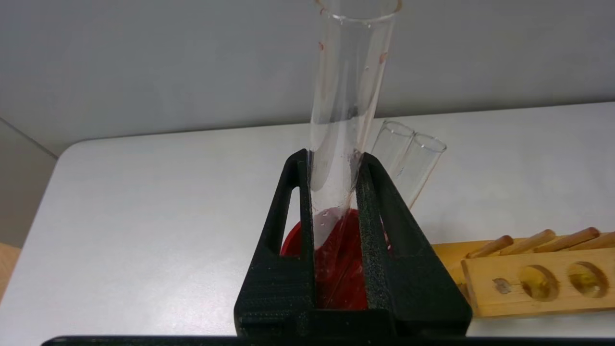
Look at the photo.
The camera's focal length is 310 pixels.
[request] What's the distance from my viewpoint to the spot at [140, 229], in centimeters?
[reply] Approximately 32 cm
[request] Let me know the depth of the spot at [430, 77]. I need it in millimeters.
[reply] Approximately 335 mm
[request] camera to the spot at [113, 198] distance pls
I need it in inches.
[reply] Approximately 13 in
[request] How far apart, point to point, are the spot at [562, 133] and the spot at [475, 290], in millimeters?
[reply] Approximately 274 mm
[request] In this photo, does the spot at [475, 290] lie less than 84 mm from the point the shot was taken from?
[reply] No
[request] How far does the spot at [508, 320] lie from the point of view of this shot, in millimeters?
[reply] Approximately 262 mm
